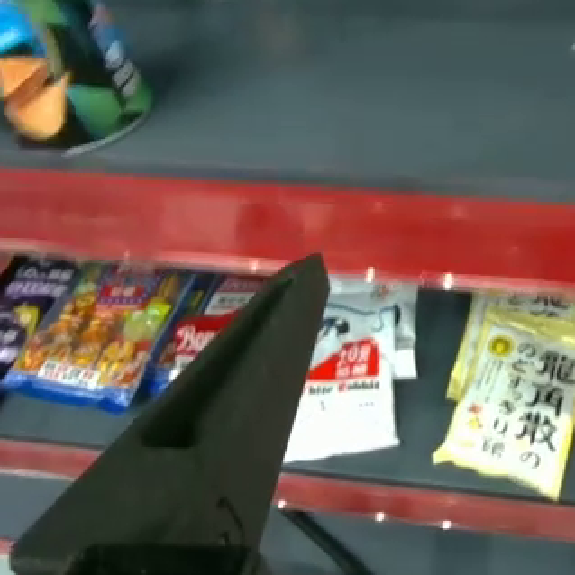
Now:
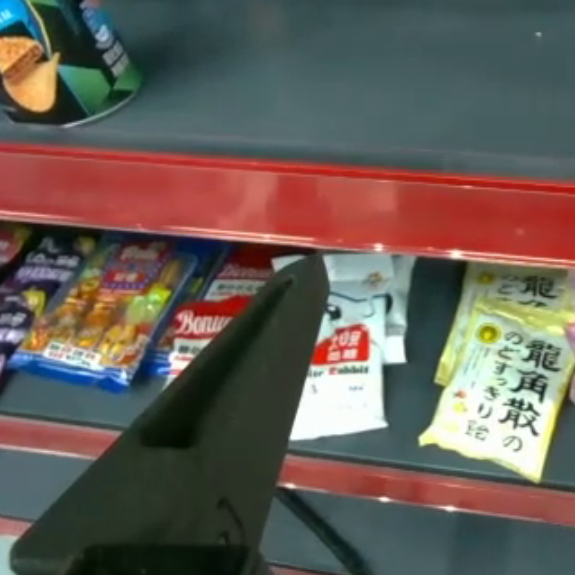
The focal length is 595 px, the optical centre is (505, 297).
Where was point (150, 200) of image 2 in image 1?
[166, 231]
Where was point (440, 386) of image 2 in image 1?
[453, 402]
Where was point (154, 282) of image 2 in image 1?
[152, 296]
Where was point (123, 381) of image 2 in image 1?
[123, 401]
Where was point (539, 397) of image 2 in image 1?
[555, 410]
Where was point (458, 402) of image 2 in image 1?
[473, 418]
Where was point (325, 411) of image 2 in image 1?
[334, 429]
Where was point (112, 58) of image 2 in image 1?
[122, 78]
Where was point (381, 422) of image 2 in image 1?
[393, 439]
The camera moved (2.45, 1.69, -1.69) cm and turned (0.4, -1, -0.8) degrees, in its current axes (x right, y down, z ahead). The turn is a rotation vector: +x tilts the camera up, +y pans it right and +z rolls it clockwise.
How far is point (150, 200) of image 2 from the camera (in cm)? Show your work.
Same point in image 1: (166, 231)
Lens distortion: small
Corrected for the turn = (166, 231) rotated by (-0.4, 1, 0.8) degrees = (181, 231)
Shift in x = 181 - 150 = 31 px
Pixels from centre = 181 - 505 = -324 px
Depth = (focal length * move right - pixels from centre * move ahead) / shift = (595 * 2.45 - (-324) * (-1.69)) / 31 = (1457.75 - 547.56) / 31 = 910.19 / 31 = 29.4 cm
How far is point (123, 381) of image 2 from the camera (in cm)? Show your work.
Same point in image 1: (123, 401)
Lens distortion: small
Corrected for the turn = (123, 401) rotated by (-0.4, 1, 0.8) degrees = (136, 399)
Shift in y = 399 - 381 = 18 px
Pixels from centre = 399 - 297 = 102 px
Depth = (focal length * move down - pixels from centre * move ahead) / shift = (595 * 1.69 - 102 * (-1.69)) / 18 = (1005.55 - (-172.38)) / 18 = 1177.93 / 18 = 65.4 cm
